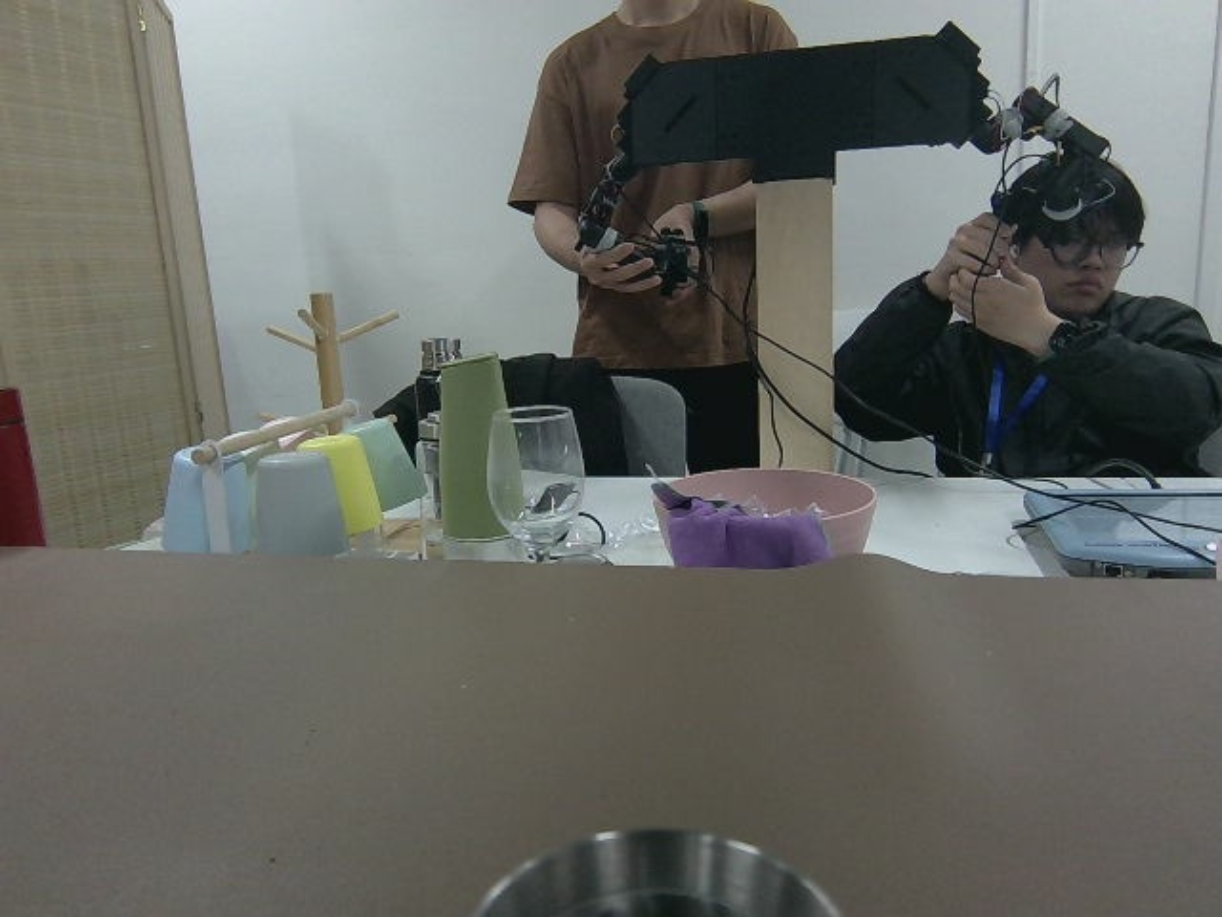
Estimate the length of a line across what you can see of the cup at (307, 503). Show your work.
Physical span: about 6.5 cm
Endpoints: (254, 503), (338, 503)
Span in the image = 338 - 254 = 84 px
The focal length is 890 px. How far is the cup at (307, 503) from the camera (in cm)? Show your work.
Depth = focal length * physical span / span in the image = 890 * 6.5 / 84 = 68.9 cm
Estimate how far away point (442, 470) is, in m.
0.74
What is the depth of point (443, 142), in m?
2.50
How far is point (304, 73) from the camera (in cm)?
251.3
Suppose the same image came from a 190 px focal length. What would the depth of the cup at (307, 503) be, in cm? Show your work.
Depth = focal length * physical span / span in the image = 190 * 6.5 / 84 = 14.7 cm
